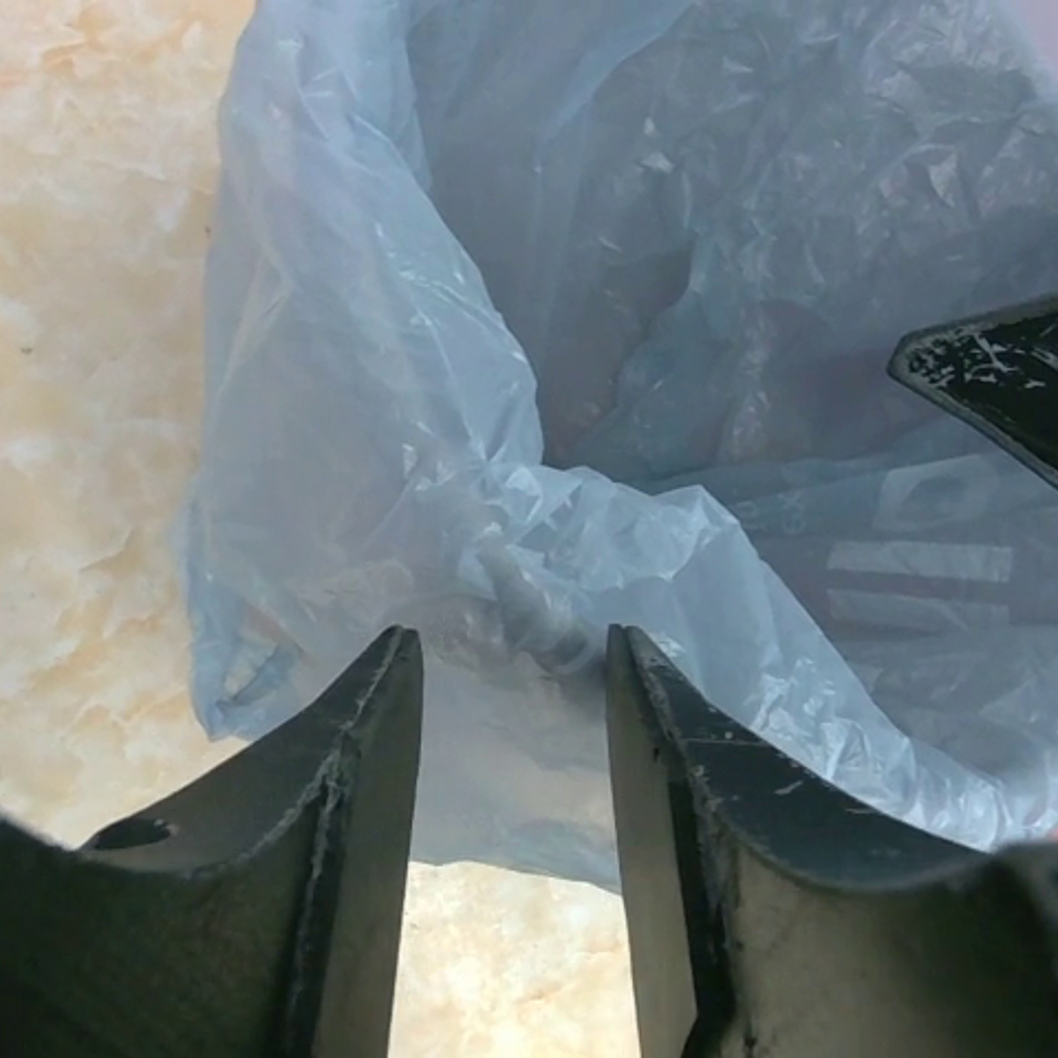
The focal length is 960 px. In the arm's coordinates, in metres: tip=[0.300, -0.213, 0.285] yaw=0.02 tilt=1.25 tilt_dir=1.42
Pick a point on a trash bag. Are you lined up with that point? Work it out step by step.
Trash bag: pixel (602, 219)
Spot straight below the gripper: (511, 652)
Offset right in the image ≈ 0.091 m
Offset up in the image ≈ 0.187 m
Image right, in the arm's axes = (cos(yaw), sin(yaw)) = (cos(0.02), sin(0.02)) = (1.000, 0.020)
Image up, in the arm's axes = (-sin(yaw), cos(yaw)) = (-0.020, 1.000)
Move = offset right × image right + offset up × image up = 0.091 × (1.000, 0.020) + 0.187 × (-0.020, 1.000) = (0.087, 0.189) m
Target = tip + move = (0.300, -0.213) + (0.087, 0.189) = (0.387, -0.024) m
Length of the move = √(0.087² + 0.189²) = 0.208 m
Lined up (within 0.02 m)? 0.208 ≥ 0.02, so no
